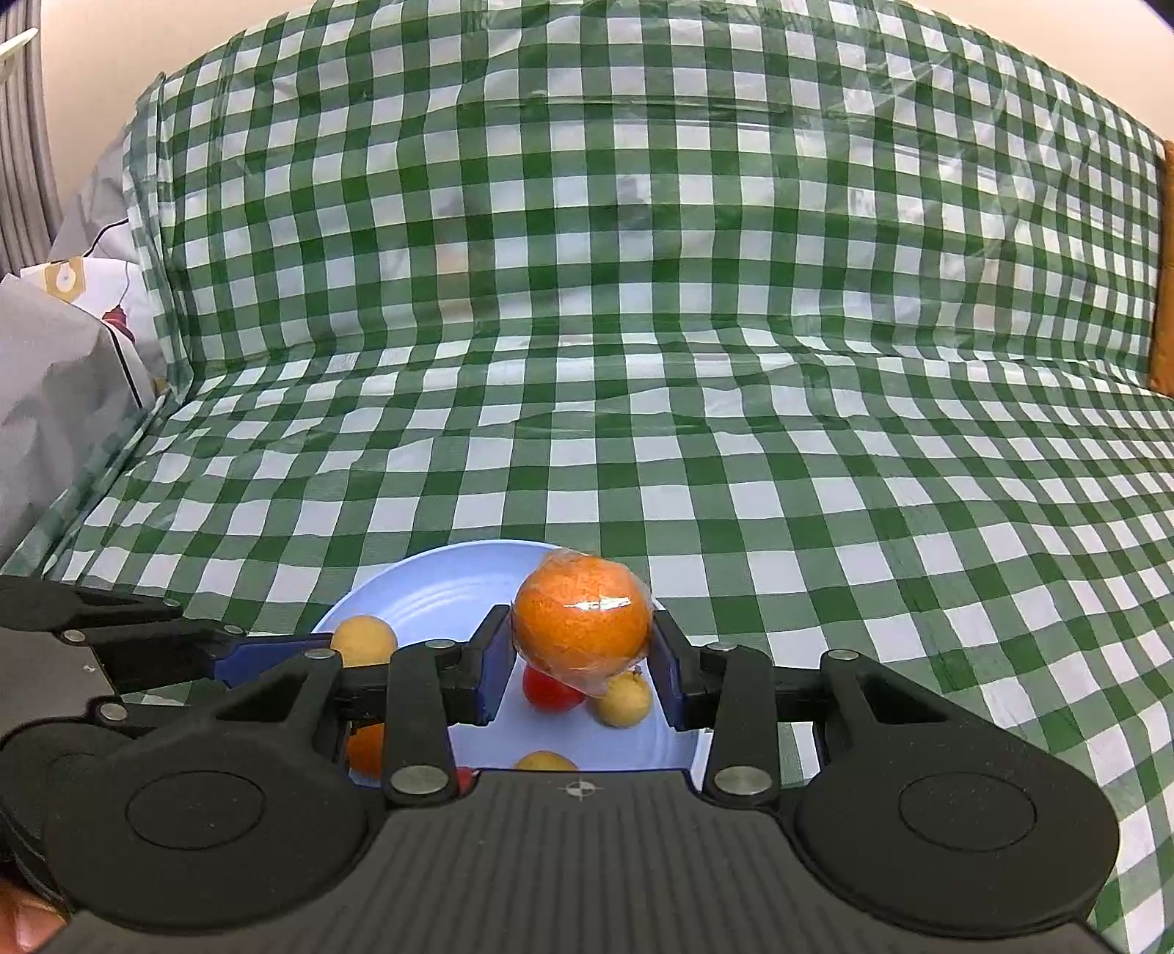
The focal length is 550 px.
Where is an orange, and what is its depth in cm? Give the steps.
Pixel: (580, 610)
Edge pixels: (522, 585), (645, 652)
Size in the image = sqrt((645 - 522)^2 + (652 - 585)^2) = 140 px
Physical size ≈ 3.5 cm
Depth = focal length * physical size / size in the image = 550 * 3.5 / 140 = 13.8 cm
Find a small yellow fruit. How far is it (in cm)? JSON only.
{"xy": [625, 704], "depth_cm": 23.3}
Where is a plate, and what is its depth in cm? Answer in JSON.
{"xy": [438, 594], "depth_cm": 29.8}
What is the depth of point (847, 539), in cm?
32.9
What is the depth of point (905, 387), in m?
0.457
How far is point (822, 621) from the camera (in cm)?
28.6
